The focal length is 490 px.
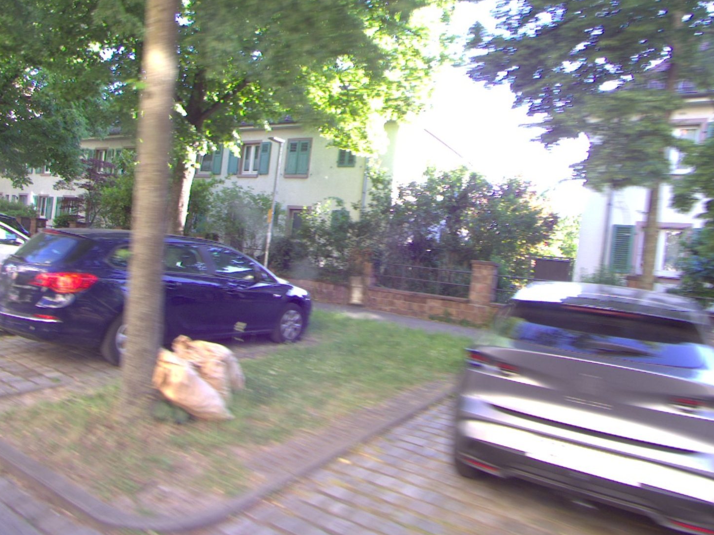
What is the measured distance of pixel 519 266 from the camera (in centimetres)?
1766

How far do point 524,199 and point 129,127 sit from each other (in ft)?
42.3

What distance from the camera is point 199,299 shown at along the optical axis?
6.12 metres

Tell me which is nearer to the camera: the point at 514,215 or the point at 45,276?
the point at 45,276

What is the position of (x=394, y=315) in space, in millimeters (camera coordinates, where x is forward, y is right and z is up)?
(12707, 984, -1204)

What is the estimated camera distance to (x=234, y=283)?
262 inches

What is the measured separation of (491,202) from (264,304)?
13036 millimetres

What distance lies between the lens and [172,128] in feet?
11.7

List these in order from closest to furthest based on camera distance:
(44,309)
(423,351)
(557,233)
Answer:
(44,309) → (423,351) → (557,233)

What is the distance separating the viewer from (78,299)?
4.95 metres

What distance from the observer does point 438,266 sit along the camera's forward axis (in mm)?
16608

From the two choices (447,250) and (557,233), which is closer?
(447,250)

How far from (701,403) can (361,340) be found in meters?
5.67

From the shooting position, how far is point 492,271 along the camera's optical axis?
38.5 ft

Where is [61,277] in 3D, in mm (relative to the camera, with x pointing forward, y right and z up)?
(5010, -3030, -103)

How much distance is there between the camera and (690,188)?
25.5 feet

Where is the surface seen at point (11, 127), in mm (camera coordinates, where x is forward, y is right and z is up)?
(18512, -12998, 5063)

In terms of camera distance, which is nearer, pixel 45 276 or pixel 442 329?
pixel 45 276

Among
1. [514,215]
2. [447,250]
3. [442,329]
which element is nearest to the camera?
[442,329]

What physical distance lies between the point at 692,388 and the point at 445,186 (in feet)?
44.6

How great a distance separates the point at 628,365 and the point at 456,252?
45.9 feet

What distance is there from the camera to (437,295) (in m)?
15.0

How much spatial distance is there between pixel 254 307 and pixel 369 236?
8.80 m
